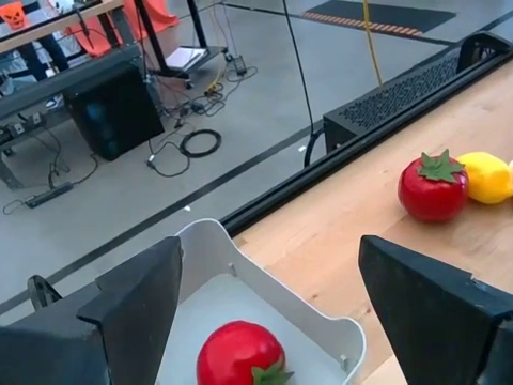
Measured across, the tomato at <434, 181> comes to 0.067m.
